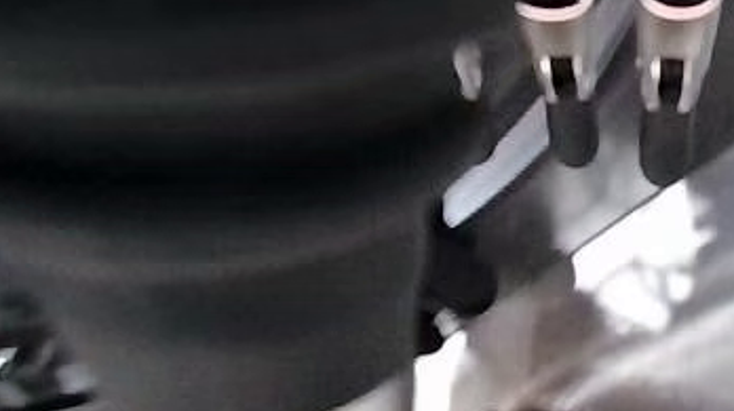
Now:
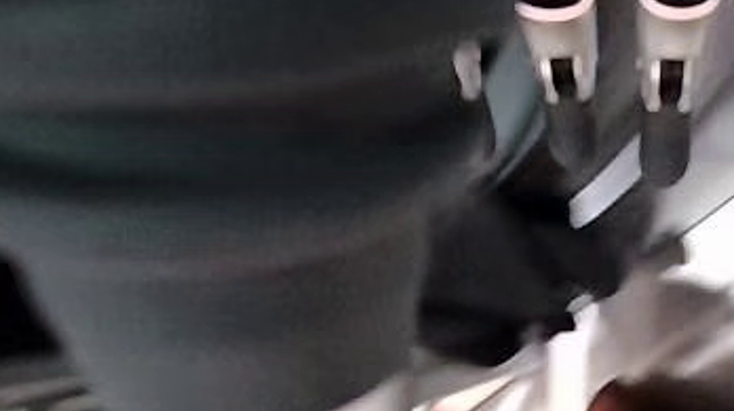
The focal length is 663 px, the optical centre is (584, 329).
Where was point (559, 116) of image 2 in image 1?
on the gripper
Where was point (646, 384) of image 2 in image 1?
out of view
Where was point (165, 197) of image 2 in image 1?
on the gripper
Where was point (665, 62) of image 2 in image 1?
on the gripper
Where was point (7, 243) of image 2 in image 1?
on the gripper
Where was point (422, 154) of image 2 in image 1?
on the gripper
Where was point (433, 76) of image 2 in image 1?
on the gripper
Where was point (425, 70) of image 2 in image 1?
on the gripper
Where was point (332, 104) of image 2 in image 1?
on the gripper
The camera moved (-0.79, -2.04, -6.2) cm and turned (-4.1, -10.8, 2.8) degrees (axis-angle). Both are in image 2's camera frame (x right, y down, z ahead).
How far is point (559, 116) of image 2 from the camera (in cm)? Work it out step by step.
In image 1: it moves with the camera, so can't triangulate
Estimated depth ≈ 16.4 cm
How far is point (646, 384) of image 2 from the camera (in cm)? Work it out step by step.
In image 1: out of view, so can't triangulate
Estimated depth ≈ 72.1 cm
